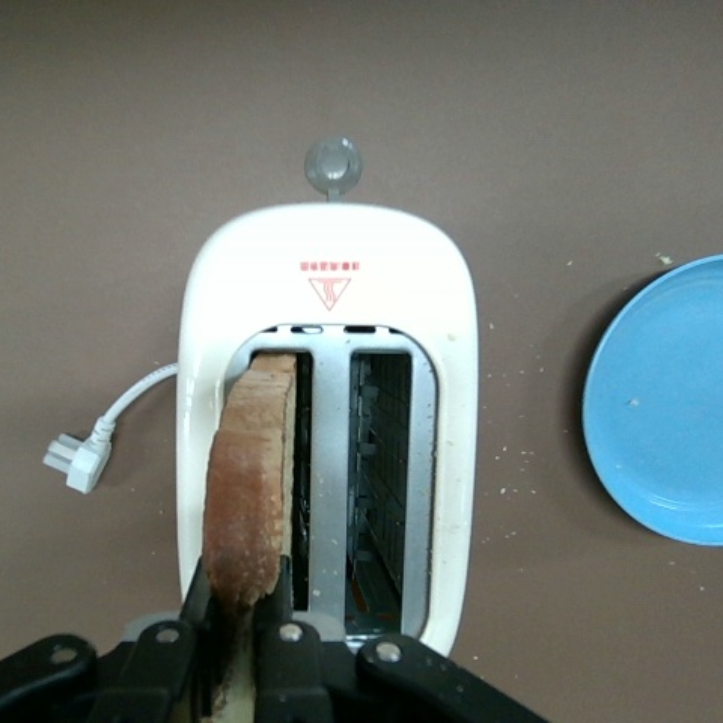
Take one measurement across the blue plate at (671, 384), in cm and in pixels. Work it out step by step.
Real size ~ 17.8 cm
Opposite edges: (669, 273), (669, 536)
Size in the image = 536 - 273 = 263 px
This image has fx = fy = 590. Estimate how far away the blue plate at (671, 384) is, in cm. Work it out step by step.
Depth = focal length * real size / size in the image = 590 * 17.8 / 263 = 39.9 cm
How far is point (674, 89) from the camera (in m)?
0.39
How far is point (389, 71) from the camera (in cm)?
38.0
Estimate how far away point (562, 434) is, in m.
0.41
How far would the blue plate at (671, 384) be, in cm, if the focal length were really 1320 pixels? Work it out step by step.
Depth = focal length * real size / size in the image = 1320 * 17.8 / 263 = 89.3 cm
